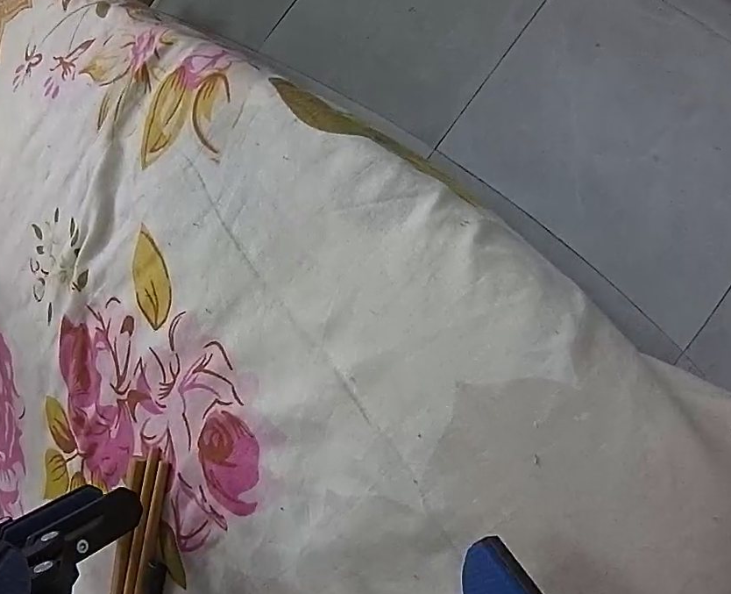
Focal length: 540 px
What's the camera depth reading for the spot at (372, 154)?
Answer:
19 centimeters.
Is the spot at (310, 49) farther from the camera than the spot at (447, 520), or is it the other way around?
Answer:
The spot at (310, 49).
How much greater is the camera distance to the spot at (515, 142) than to the spot at (223, 64)?
Answer:
26 centimeters.
Would you say the spot at (683, 472) lies more than 10 centimeters from where the camera is?
Answer:
Yes.
How far is the spot at (33, 280) from where the picture was taken?
Answer:
28 centimeters.
Tell me how far it is between the spot at (683, 472) and the spot at (372, 154).
Answer:
14 centimeters.
